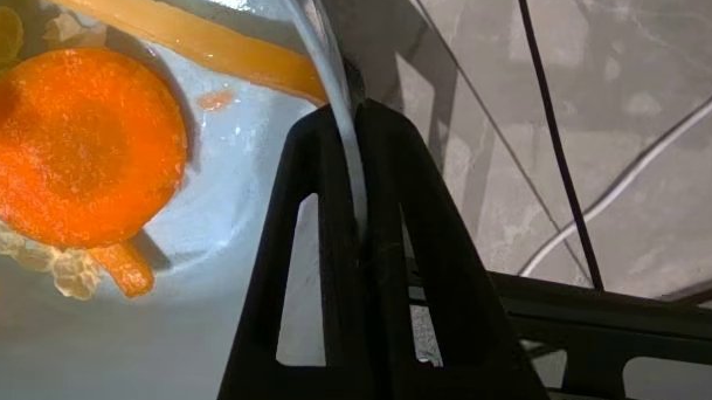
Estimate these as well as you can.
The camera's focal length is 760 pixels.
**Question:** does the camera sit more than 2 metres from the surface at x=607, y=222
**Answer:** No

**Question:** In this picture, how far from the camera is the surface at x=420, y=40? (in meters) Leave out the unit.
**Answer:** 0.701

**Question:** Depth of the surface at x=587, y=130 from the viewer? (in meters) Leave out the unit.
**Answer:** 0.732

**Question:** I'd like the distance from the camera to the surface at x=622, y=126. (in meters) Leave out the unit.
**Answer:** 0.726

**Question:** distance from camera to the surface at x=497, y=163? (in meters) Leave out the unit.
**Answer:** 0.760

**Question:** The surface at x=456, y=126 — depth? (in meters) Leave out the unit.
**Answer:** 0.743

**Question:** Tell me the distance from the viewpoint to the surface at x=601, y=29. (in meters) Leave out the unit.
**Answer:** 0.682

